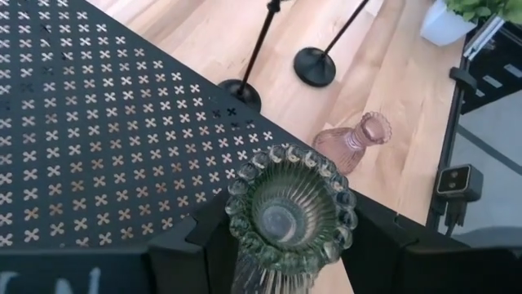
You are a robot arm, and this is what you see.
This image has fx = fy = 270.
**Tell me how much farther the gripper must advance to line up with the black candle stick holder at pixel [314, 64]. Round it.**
It's 32 centimetres.

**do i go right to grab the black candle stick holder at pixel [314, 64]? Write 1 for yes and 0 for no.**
1

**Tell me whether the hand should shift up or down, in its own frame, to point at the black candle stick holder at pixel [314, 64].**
The gripper should go up.

